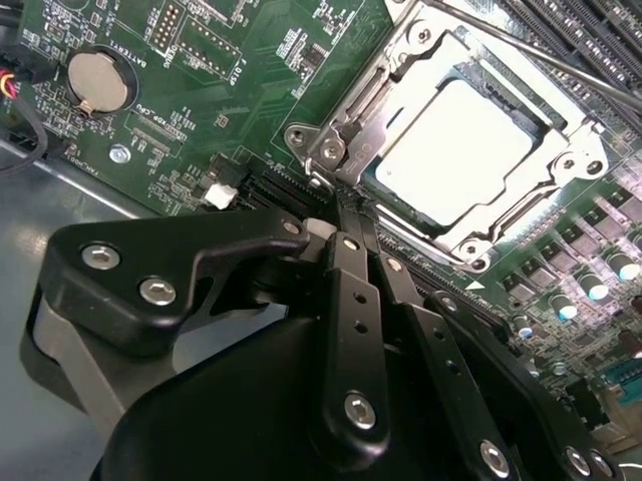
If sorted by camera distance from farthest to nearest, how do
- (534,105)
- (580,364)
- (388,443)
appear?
(580,364)
(534,105)
(388,443)

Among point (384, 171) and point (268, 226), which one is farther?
point (384, 171)

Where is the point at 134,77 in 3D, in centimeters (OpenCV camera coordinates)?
(-6.4, -5.6, 13.7)

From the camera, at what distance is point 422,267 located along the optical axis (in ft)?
0.569

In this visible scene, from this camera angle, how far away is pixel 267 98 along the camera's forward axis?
13.9 centimetres

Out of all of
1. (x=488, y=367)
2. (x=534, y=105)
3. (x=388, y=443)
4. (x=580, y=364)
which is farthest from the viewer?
(x=580, y=364)

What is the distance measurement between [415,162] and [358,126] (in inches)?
0.93

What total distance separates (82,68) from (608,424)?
10.45 inches

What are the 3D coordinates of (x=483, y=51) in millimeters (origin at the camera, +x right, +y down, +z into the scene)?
(51, -59, 123)

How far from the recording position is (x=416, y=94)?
12.8 cm

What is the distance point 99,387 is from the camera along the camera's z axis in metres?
0.064

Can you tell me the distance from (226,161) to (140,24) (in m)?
0.051

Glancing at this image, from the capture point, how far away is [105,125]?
0.148 metres

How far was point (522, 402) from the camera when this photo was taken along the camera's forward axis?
89mm

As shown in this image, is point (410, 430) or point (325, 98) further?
point (325, 98)

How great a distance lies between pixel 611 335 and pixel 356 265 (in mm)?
157

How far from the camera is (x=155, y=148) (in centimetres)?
15.1

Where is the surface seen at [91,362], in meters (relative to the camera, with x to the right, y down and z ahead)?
(-0.038, 0.020, 0.065)

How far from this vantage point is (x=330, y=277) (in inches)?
3.85

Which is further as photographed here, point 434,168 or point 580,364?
point 580,364

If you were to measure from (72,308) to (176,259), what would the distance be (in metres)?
0.020

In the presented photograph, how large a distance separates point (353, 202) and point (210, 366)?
0.302 ft

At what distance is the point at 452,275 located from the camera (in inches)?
6.88
